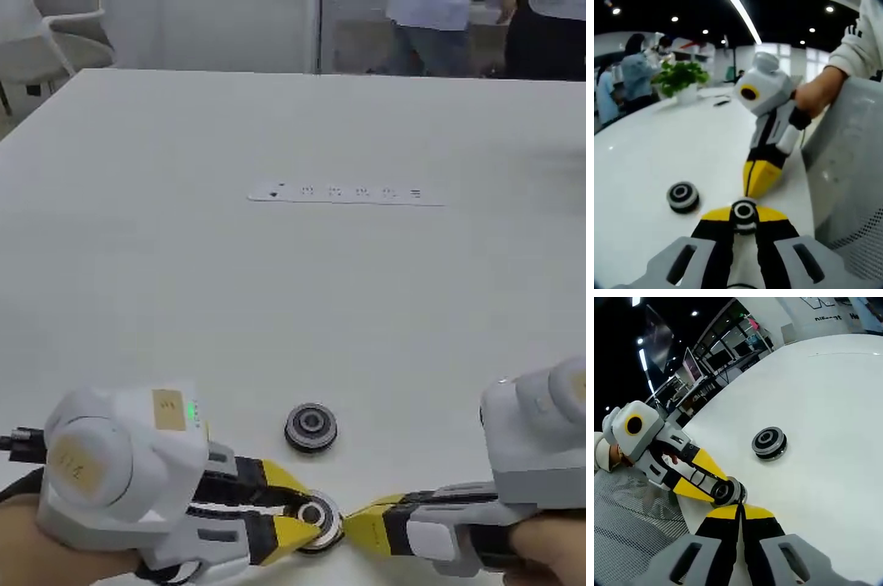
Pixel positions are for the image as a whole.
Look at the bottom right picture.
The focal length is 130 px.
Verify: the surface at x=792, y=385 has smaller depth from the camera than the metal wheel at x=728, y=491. no
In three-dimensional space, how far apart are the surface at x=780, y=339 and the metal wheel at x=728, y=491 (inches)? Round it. The Euclidean distance from the surface at x=780, y=339 to the metal wheel at x=728, y=491 measures 105 in.
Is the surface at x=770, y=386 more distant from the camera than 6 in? yes
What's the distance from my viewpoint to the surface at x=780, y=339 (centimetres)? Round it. From the viewpoint of this photo, the surface at x=780, y=339 is 172 cm away.
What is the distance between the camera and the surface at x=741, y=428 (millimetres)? The range from the camera to the surface at x=741, y=428 is 243 mm.
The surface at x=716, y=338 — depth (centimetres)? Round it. From the lens, the surface at x=716, y=338 is about 328 cm away.
